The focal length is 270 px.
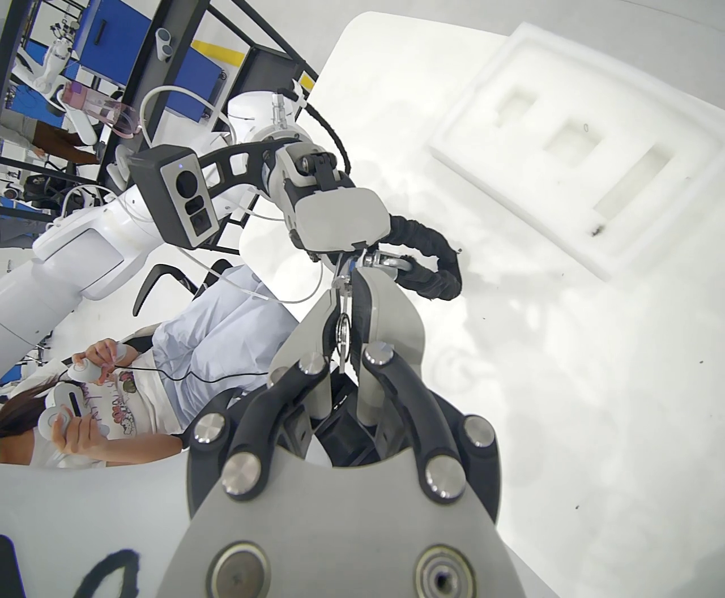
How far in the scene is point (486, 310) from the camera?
1.279 feet

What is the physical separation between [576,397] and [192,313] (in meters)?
0.952

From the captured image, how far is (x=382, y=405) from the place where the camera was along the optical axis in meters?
0.084

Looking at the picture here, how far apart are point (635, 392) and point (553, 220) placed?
231 millimetres

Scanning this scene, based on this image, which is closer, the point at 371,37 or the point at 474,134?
the point at 474,134

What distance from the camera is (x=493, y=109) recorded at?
0.367 m

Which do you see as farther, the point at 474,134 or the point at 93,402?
the point at 93,402

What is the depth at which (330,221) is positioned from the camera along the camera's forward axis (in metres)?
0.167

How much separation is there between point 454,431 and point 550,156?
402mm

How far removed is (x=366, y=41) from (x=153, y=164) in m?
0.546

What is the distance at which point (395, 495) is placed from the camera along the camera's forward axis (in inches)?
2.09

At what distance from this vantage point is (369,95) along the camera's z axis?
1.639ft

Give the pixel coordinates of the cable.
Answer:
(448,263)

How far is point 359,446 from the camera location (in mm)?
810

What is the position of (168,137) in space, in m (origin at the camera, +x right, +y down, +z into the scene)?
(-1.549, -1.225, 2.161)

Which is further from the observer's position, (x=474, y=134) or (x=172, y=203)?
(x=474, y=134)

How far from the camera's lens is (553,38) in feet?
1.034

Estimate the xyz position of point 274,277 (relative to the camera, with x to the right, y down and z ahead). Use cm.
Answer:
(-18.4, -1.8, 61.2)
